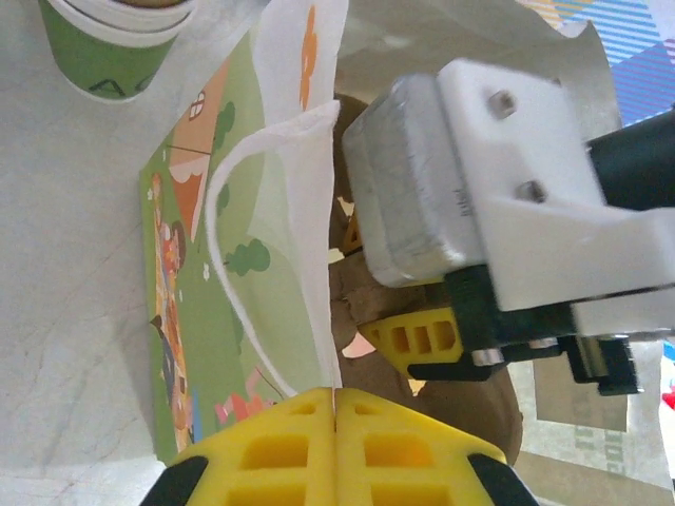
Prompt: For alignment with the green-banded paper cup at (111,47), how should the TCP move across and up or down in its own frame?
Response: 125 mm to the left, 76 mm up

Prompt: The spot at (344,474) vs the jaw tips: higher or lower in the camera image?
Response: Lower

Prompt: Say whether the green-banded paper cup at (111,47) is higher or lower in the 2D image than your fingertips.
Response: Higher

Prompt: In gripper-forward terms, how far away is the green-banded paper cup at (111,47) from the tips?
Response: About 192 mm

